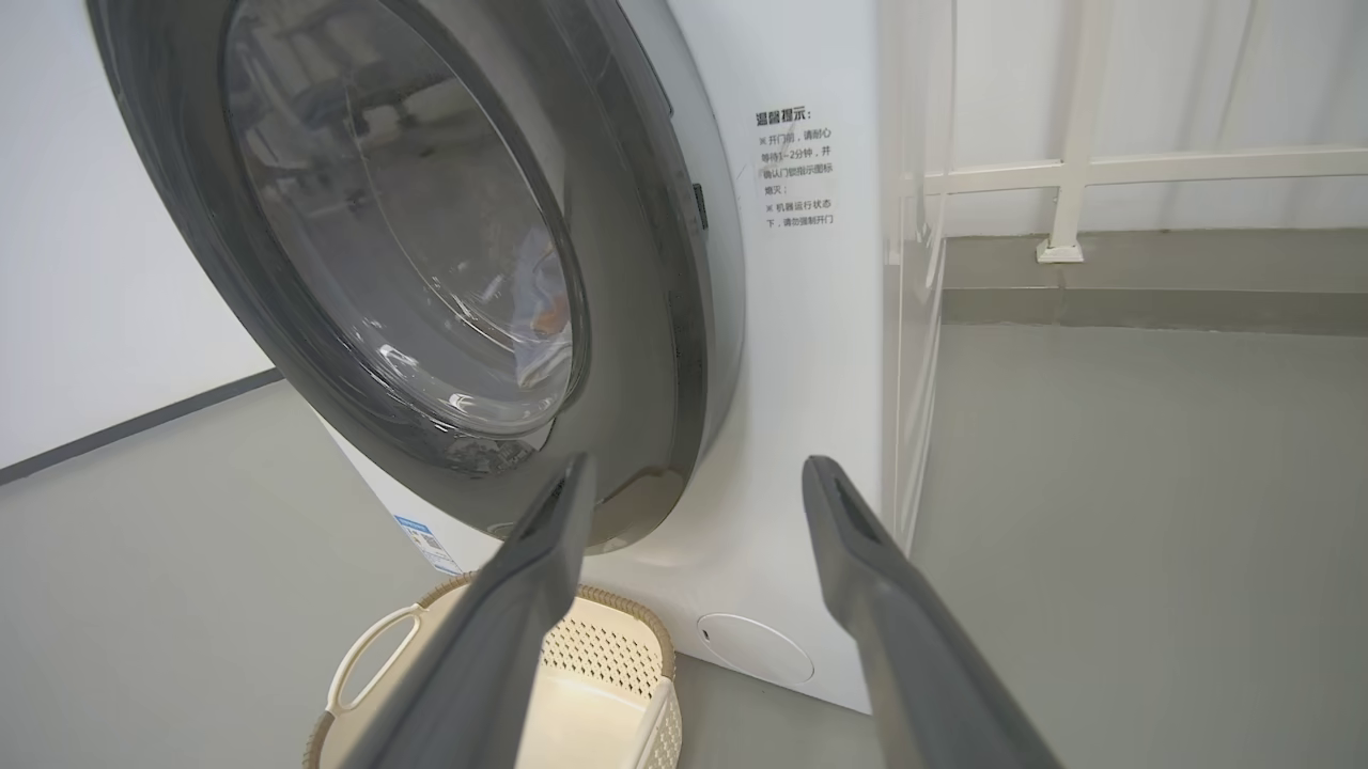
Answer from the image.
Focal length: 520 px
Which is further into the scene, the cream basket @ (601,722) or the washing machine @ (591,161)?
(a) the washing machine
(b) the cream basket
(b) the cream basket
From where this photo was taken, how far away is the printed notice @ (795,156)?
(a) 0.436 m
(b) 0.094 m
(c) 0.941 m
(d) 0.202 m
(d) 0.202 m
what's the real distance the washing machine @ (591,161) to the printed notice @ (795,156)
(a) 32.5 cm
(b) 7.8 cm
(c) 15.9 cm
(b) 7.8 cm
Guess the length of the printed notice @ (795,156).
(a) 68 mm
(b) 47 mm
(b) 47 mm
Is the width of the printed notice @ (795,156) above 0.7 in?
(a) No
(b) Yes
(b) Yes
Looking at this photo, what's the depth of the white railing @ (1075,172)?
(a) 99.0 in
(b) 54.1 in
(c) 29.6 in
(c) 29.6 in
